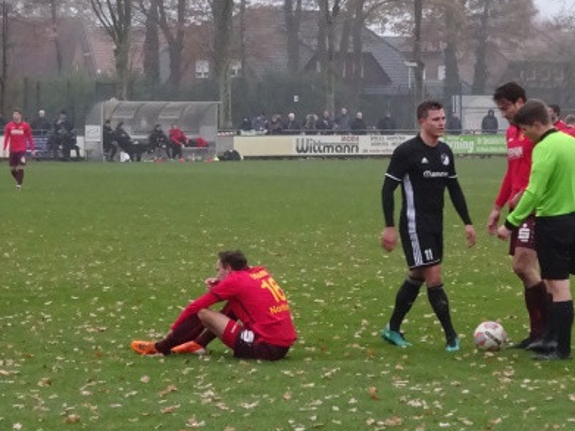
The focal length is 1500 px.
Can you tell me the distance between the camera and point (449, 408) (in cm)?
940

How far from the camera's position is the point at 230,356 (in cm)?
1160

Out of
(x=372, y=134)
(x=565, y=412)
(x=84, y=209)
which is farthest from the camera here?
(x=372, y=134)

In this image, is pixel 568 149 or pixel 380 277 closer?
pixel 568 149

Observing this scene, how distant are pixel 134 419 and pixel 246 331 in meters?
2.37

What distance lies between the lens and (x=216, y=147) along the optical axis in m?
61.0

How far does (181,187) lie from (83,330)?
23540 millimetres

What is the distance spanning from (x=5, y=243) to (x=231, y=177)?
2113 cm

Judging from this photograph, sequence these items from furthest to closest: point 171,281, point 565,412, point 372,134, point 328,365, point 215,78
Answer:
point 215,78 → point 372,134 → point 171,281 → point 328,365 → point 565,412

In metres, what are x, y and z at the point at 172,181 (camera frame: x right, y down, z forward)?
(-3.03, -0.90, 39.78)

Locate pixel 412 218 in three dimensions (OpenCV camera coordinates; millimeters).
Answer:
(987, 23, 11875)

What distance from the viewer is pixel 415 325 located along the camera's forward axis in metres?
13.3

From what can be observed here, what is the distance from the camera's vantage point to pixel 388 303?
1481 cm

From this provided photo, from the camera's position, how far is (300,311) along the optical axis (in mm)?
14239

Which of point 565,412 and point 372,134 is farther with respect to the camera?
point 372,134

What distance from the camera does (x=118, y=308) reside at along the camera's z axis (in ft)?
47.9

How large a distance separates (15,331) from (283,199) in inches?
745

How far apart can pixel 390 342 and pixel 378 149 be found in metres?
51.8

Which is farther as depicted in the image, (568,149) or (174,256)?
(174,256)

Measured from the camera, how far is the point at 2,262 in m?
19.0

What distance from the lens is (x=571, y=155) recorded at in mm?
11234

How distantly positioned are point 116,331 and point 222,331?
196 cm

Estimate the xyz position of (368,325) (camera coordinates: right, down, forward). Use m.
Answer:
(0.71, 0.97, 13.28)
